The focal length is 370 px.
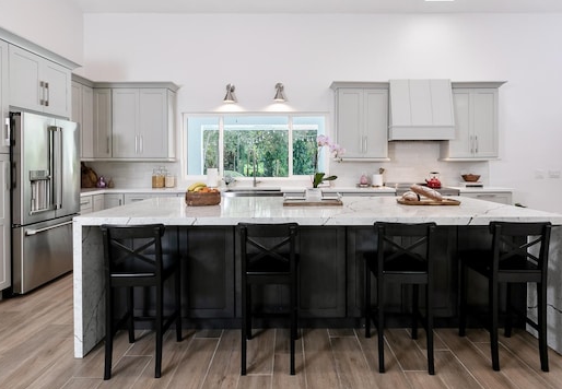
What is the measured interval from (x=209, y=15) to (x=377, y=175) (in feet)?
11.9

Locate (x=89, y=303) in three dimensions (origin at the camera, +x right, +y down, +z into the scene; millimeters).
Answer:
(-1275, 721, 2479)

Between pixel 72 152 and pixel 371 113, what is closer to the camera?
pixel 72 152

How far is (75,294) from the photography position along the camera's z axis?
239cm

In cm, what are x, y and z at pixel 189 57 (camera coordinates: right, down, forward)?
(-144, -217, 574)

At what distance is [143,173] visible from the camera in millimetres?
5849

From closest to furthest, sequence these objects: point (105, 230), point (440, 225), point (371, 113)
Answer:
point (105, 230) → point (440, 225) → point (371, 113)

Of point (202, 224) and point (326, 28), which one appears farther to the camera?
point (326, 28)

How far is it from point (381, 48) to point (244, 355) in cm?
515

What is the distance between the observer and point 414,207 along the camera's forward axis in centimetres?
278

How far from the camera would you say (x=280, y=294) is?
2757 mm

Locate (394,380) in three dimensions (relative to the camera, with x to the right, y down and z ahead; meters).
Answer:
(0.65, 1.07, 2.15)

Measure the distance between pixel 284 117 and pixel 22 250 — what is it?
3873mm

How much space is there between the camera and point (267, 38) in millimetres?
5701

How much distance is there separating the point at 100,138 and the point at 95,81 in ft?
2.95

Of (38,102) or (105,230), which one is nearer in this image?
(105,230)

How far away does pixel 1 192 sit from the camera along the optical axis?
3.37 meters

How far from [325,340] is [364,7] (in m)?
4.96

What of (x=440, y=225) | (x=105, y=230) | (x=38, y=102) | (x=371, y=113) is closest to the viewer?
(x=105, y=230)

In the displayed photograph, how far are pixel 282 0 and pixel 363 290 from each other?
14.8 ft

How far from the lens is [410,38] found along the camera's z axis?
5.71 meters

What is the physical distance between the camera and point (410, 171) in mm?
5790

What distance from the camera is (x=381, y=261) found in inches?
86.2
